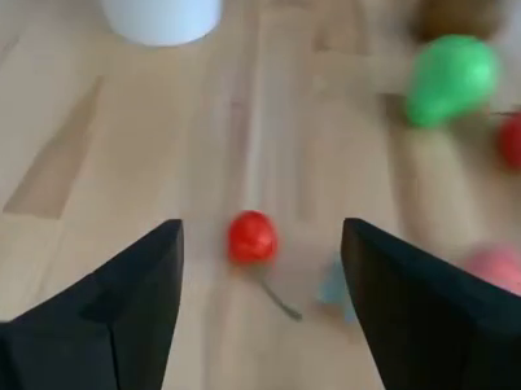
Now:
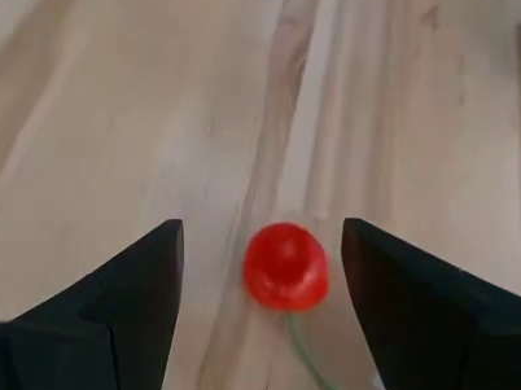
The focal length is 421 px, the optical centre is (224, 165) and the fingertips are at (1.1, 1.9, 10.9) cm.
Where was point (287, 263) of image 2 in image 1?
[254, 233]
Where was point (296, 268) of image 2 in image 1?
[259, 235]
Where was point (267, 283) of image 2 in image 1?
[242, 245]
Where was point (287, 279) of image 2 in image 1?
[254, 242]
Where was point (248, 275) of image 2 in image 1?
[231, 246]
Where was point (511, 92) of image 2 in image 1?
[379, 133]
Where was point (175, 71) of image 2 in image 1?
[165, 141]
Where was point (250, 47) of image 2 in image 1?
[212, 123]
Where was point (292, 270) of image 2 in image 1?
[257, 236]
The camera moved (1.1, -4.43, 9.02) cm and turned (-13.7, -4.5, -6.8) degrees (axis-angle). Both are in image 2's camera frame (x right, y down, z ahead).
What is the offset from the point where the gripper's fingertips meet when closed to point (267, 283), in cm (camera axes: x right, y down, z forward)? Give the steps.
Same point in image 1: (242, 245)
Lens distortion: small
Without the rotation = (242, 245) rotated by (13.7, 4.5, 6.8) degrees = (271, 147)
Disparity in y = 147 − 283 = -136 px
Pixels from centre = 147 − 165 = -18 px
Depth = (focal length × move down − pixels from centre × move ahead) ÷ disparity = (421 × (-4.43) − (-18) × 9.02) ÷ (-136) = (-1865.03 − (-162.36)) ÷ (-136) = -1702.67 ÷ (-136) = 12.5 cm
Right of the camera = (x − centre x) × depth ÷ focal length = (267 − 224) × 12.5 ÷ 421 = 1.3 cm
Down from the camera = (y − centre y) × depth ÷ focal length = (283 − 165) × 12.5 ÷ 421 = 3.5 cm
From the fingertips = (right, down, depth) − fingertips = (1.3, 3.5, 12.5) − (1.1, 1.9, 10.9) = (0.2, 1.6, 1.6) cm
Between the fingers? no
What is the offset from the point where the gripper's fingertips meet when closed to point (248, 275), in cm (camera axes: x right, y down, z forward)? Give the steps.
Same point in image 1: (231, 246)
Lens distortion: small
Without the rotation = (231, 246) rotated by (13.7, 4.5, 6.8) degrees = (260, 147)
Disparity in y = 147 − 275 = -128 px
Pixels from centre = 147 − 165 = -18 px
Depth = (focal length × move down − pixels from centre × move ahead) ÷ disparity = (421 × (-4.43) − (-18) × 9.02) ÷ (-128) = (-1865.03 − (-162.36)) ÷ (-128) = -1702.67 ÷ (-128) = 13.3 cm
Right of the camera = (x − centre x) × depth ÷ focal length = (248 − 224) × 13.3 ÷ 421 = 0.8 cm
Down from the camera = (y − centre y) × depth ÷ focal length = (275 − 165) × 13.3 ÷ 421 = 3.5 cm
From the fingertips = (right, down, depth) − fingertips = (0.8, 3.5, 13.3) − (1.1, 1.9, 10.9) = (-0.3, 1.6, 2.4) cm
Between the fingers? no
